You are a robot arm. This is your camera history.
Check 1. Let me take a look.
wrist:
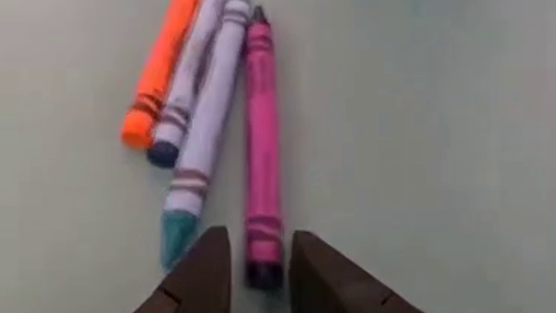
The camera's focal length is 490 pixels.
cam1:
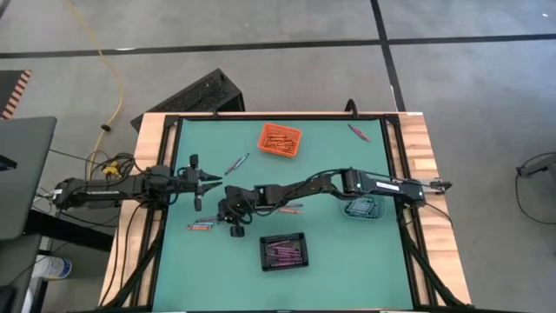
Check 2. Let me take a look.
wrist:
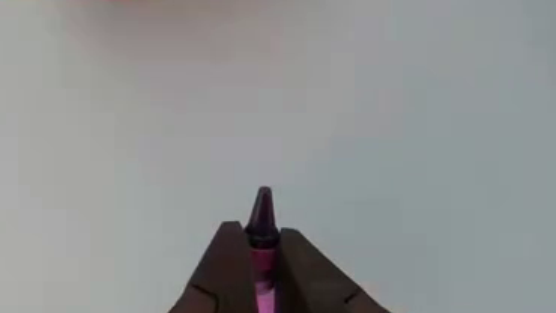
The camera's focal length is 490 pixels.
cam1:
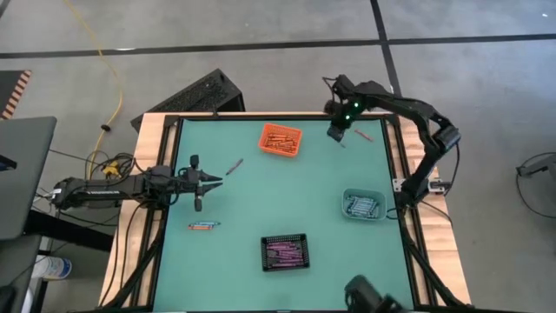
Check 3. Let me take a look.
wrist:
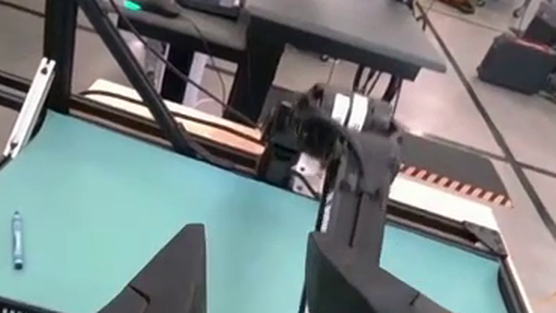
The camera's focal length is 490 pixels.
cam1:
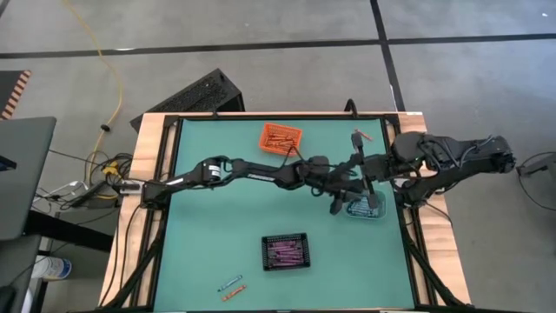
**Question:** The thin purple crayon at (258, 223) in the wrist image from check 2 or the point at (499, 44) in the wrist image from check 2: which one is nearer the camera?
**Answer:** the thin purple crayon at (258, 223) in the wrist image from check 2

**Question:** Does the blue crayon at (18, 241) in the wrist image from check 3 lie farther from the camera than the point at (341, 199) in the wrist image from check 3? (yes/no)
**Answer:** yes

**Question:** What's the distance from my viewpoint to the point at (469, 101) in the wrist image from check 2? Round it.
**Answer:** 20 cm

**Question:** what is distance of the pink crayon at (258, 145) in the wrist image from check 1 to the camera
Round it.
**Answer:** 11 cm

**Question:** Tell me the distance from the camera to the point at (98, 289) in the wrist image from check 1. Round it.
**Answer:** 9 cm

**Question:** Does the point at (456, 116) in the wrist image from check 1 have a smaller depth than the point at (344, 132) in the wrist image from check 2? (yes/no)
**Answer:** yes

